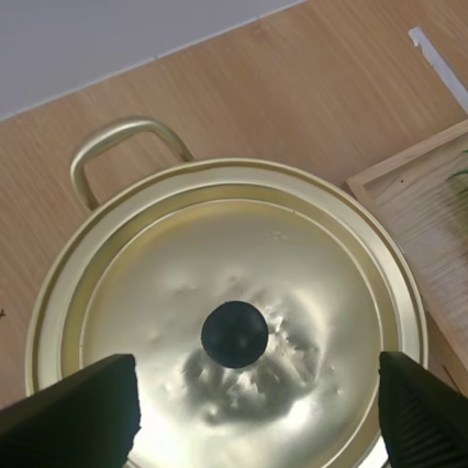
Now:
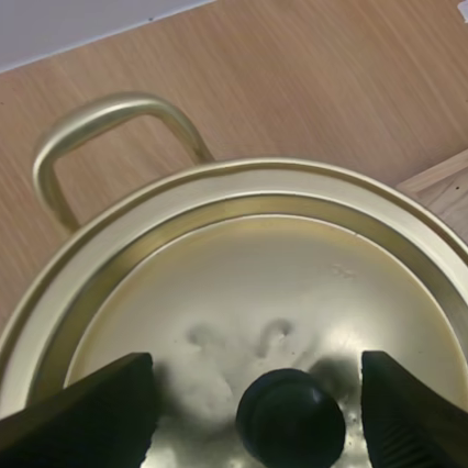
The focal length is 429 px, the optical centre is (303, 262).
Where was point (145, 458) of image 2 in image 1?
[139, 364]
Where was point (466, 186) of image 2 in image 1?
[409, 179]
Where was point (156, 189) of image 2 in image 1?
[149, 182]
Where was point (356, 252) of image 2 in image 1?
[293, 224]
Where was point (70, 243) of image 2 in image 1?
[89, 220]
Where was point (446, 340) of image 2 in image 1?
[361, 287]
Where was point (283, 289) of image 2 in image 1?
[238, 250]
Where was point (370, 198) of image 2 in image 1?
[303, 185]
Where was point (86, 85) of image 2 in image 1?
[105, 110]
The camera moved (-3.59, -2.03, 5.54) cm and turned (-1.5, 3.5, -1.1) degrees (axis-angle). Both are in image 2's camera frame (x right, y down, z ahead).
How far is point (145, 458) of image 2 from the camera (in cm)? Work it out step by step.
In image 1: (139, 364)
Lens distortion: small
Corrected for the turn = (139, 364) rotated by (1.5, -3.5, 1.1) degrees = (107, 351)
Parallax in y = 351 - 458 = -107 px
Pixels from centre = 351 - 262 = 89 px
Depth = (focal length * move down - pixels from centre * move ahead) / parallax = (429 * (-2.03) - 89 * 5.54) / (-107) = (-870.87 - 493.06) / (-107) = -1363.93 / (-107) = 12.7 cm
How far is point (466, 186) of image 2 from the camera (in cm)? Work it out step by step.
In image 1: (409, 179)
Lens distortion: small
Corrected for the turn = (409, 179) rotated by (1.5, -3.5, 1.1) degrees = (384, 170)
Parallax in x = 384 - 466 = -82 px
Pixels from centre = 384 - 303 = 81 px
Depth = (focal length * move right - pixels from centre * move ahead) / parallax = (429 * (-3.59) - 81 * 5.54) / (-82) = (-1540.11 - 448.74) / (-82) = -1988.85 / (-82) = 24.3 cm
